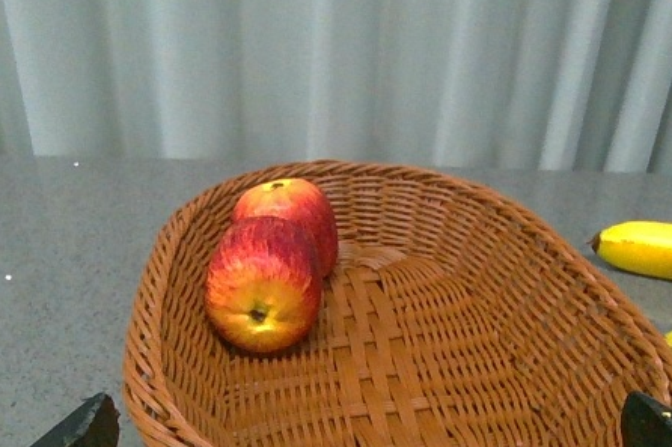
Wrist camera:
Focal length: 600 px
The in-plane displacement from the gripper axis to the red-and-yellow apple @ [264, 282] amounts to 3.0 centimetres to the left and 9.0 centimetres down.
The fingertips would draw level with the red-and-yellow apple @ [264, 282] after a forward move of 19.3 centimetres.
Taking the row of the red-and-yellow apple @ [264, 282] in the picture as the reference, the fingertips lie below it.
